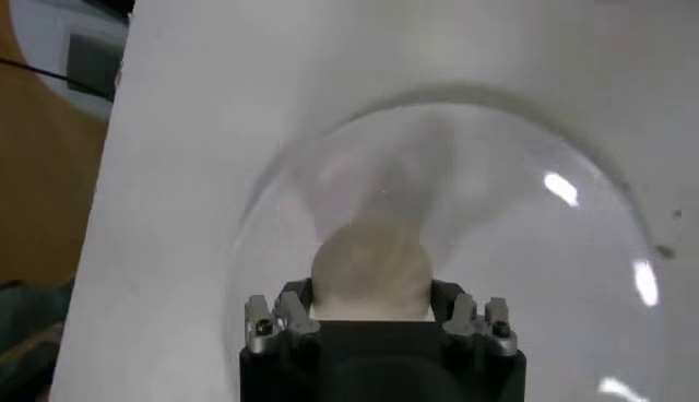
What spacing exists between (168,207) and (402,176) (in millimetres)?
186

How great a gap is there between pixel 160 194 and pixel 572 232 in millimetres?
320

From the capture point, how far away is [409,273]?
0.733ft

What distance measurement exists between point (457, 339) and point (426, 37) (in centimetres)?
22.2

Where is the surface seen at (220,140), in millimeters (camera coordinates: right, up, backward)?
(-105, 51, -284)

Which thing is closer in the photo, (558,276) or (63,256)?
(558,276)

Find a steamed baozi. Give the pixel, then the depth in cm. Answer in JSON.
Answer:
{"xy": [371, 270], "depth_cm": 22.3}

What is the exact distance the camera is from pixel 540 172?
263 mm

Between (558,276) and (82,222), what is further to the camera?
(82,222)

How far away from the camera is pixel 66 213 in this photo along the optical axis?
1.103m

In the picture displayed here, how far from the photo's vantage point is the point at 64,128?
107.5cm

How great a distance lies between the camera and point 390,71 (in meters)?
0.277

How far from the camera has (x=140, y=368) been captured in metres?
0.294

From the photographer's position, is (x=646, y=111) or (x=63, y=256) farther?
(x=63, y=256)

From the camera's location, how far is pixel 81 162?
1.083 metres

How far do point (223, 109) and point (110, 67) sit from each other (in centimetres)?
71.9

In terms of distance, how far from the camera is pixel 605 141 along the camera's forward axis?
0.275 metres

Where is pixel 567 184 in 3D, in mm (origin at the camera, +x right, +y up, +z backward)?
(155, 15, -261)
